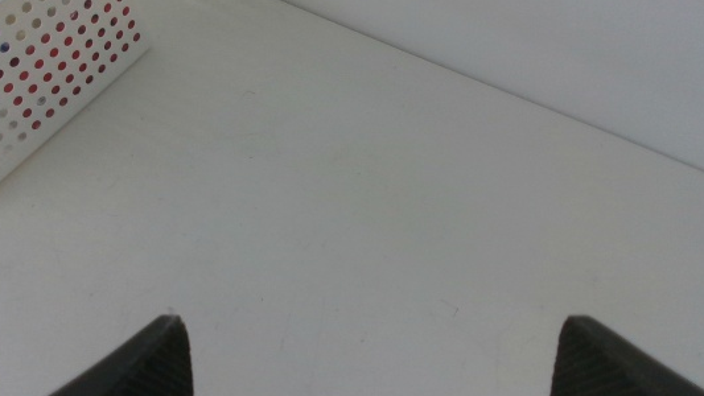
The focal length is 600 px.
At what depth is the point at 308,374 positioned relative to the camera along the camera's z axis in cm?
40.8

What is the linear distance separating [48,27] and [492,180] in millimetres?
371

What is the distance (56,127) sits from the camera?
518 mm

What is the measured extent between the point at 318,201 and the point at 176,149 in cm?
13.6

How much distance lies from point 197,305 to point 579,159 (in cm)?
32.8

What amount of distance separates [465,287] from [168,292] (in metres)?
0.221

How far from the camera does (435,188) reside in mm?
489

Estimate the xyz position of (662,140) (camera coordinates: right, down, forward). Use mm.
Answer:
(251, -46, 495)

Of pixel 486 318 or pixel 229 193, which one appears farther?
pixel 229 193

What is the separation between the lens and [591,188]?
0.487 m

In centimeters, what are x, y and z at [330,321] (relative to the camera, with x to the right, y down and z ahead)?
(-1.5, 8.9, 42.9)

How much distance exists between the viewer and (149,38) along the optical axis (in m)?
0.572

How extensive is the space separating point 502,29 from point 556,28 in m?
0.045

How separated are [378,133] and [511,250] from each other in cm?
15.0

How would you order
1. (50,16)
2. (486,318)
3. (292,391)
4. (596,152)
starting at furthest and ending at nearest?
(596,152) → (50,16) → (486,318) → (292,391)

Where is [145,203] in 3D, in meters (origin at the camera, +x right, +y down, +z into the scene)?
(-0.168, 0.005, 0.483)

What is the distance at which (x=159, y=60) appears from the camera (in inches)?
22.45

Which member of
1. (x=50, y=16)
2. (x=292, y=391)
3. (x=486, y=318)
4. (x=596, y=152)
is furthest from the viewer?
(x=596, y=152)

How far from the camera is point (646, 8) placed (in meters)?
0.414

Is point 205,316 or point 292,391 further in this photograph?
point 205,316

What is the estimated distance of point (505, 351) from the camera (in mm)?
417

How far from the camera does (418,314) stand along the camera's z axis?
43.1cm

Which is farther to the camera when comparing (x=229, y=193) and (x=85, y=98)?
(x=85, y=98)
